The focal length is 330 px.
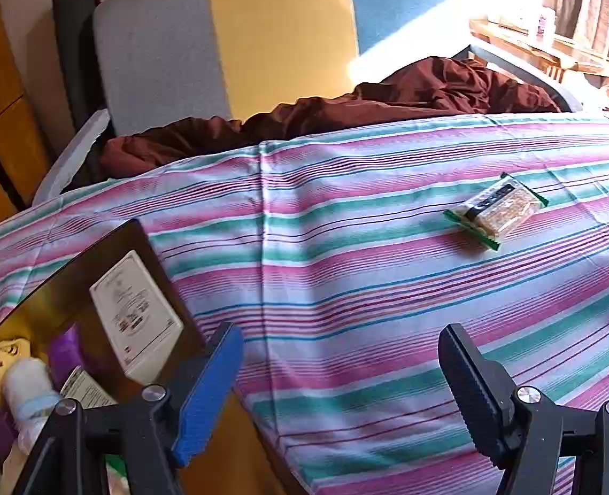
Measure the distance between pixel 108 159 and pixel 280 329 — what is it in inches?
16.87

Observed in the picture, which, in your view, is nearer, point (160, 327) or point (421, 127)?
point (160, 327)

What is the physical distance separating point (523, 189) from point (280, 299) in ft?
0.850

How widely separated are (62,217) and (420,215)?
0.495 metres

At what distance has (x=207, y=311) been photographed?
0.257 m

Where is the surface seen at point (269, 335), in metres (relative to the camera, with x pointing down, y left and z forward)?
(0.063, 0.026, 0.231)

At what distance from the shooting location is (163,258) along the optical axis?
0.996 feet

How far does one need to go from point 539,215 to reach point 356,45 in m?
0.735

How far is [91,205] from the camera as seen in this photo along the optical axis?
399mm

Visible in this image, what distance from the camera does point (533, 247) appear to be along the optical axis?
0.250 meters

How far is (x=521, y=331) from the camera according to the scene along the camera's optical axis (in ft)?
0.656

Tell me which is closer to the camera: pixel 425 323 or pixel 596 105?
pixel 425 323

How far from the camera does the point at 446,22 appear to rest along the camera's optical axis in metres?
0.753

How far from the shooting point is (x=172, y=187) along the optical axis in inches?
15.00

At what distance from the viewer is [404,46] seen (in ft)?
2.592

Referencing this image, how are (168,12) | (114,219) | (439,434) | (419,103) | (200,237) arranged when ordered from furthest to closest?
(168,12)
(419,103)
(114,219)
(200,237)
(439,434)

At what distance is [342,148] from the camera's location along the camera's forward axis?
0.383m

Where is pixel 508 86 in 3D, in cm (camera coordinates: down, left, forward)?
(-35.9, -44.4, 56.2)

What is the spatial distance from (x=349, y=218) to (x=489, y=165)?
0.632 feet

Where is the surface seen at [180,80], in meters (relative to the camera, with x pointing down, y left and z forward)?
(-0.456, 0.354, 0.782)

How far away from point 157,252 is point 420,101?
0.483m

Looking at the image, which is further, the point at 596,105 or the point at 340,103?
the point at 596,105

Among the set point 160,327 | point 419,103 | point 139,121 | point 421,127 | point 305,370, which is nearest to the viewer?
point 160,327
